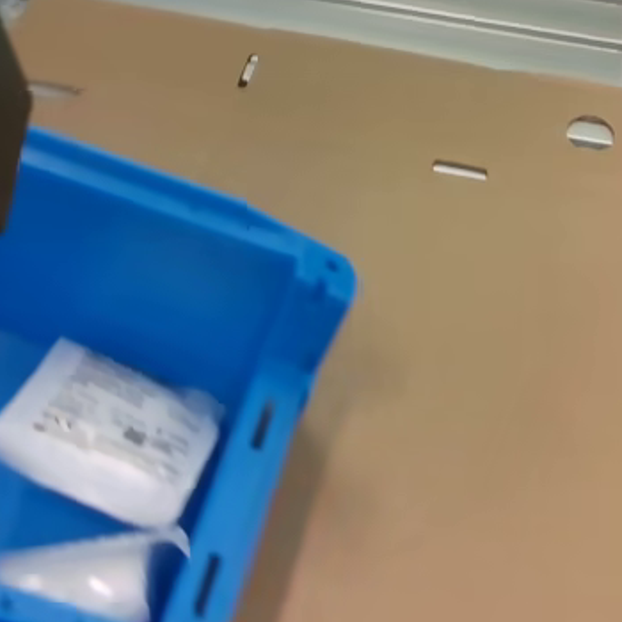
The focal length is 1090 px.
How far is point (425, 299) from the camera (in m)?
0.496
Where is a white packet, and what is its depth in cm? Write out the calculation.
Pixel: (102, 436)
Edges: (18, 393), (200, 473)
Span in the image = sqrt((200 - 18)^2 + (473 - 393)^2) = 199 px
Real span ≈ 7.2 cm
Distance from the camera = focal length * real span / span in the image = 1090 * 7.2 / 199 = 39.4 cm
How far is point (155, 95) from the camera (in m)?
0.574
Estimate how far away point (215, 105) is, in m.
0.571
